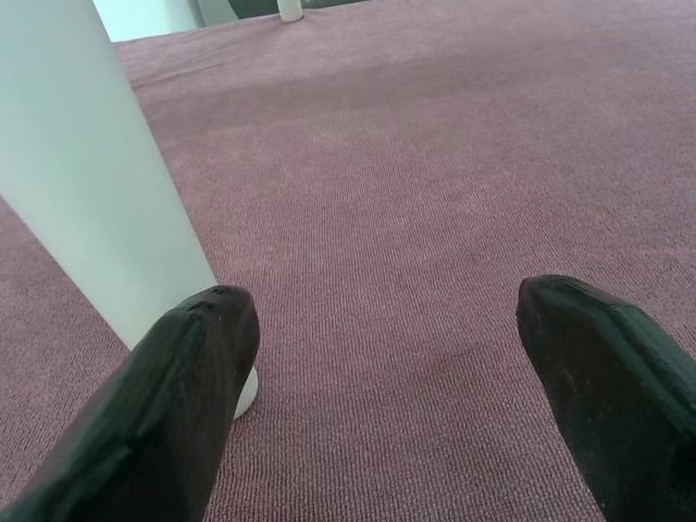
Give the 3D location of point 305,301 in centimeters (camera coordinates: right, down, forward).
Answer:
(-2.1, 1.8, 19.4)

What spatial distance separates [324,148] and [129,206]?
222 mm

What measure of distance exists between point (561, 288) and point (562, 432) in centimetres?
2.7

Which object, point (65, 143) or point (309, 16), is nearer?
point (65, 143)

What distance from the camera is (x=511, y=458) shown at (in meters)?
0.132

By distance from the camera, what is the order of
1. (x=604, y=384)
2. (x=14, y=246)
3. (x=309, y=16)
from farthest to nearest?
(x=309, y=16) → (x=14, y=246) → (x=604, y=384)

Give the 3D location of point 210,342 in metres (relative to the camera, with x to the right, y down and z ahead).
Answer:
(-0.023, 0.014, 0.073)

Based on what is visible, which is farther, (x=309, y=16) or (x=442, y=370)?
(x=309, y=16)

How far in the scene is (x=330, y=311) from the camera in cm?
18.8

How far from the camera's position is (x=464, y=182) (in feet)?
0.819

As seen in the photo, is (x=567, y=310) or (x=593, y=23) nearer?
(x=567, y=310)

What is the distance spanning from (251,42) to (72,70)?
529 millimetres

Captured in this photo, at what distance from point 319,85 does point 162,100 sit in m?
0.160

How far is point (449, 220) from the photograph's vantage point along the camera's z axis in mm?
225

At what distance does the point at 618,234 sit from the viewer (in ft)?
0.663

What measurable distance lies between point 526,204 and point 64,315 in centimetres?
23.3

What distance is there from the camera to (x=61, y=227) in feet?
0.300

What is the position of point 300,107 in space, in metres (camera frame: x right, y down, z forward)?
(-0.043, -0.128, 0.369)

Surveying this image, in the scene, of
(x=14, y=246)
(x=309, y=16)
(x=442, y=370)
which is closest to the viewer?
(x=442, y=370)

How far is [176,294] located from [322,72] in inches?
14.71

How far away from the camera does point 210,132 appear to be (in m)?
0.357

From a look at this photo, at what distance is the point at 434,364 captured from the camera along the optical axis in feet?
0.526

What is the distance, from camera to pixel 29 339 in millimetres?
198
